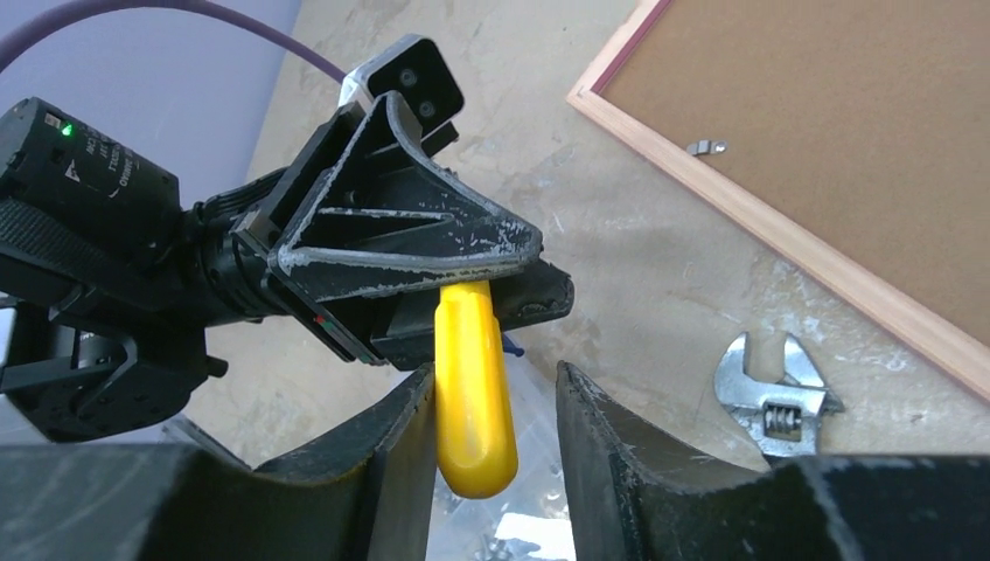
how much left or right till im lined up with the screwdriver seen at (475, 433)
Just about 0.5 cm left.
